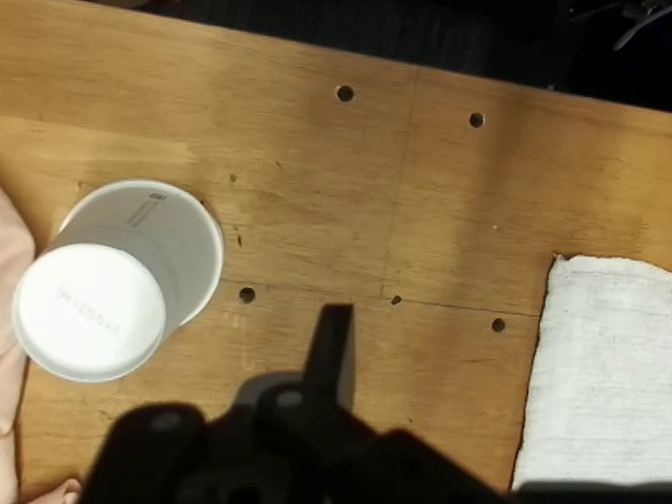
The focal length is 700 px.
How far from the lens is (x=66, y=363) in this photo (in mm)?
315

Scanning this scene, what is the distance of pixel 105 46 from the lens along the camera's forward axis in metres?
0.40

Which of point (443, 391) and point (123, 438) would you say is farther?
point (443, 391)

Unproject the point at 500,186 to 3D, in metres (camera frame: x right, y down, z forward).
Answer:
(0.104, -0.041, 0.430)

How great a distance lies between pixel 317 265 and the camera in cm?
43.5

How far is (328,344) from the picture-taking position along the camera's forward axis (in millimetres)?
137

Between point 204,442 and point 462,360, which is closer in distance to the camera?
point 204,442

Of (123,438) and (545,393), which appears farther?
(545,393)

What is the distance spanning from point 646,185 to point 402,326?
0.18m

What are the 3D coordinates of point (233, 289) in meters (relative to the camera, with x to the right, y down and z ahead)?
(-0.061, 0.023, 0.435)

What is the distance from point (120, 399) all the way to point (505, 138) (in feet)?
0.94

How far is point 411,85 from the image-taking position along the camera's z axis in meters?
0.42

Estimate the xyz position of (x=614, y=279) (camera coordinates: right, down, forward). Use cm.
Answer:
(18.3, 1.8, 44.2)

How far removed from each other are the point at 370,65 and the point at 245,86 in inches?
2.95

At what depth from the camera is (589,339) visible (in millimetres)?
449

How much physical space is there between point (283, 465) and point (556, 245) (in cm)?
36.1

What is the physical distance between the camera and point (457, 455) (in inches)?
18.12

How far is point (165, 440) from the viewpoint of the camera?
10.6 cm

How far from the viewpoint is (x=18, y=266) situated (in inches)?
16.00

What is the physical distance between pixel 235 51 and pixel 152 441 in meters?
0.34

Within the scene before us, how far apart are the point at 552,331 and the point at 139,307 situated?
0.27 m
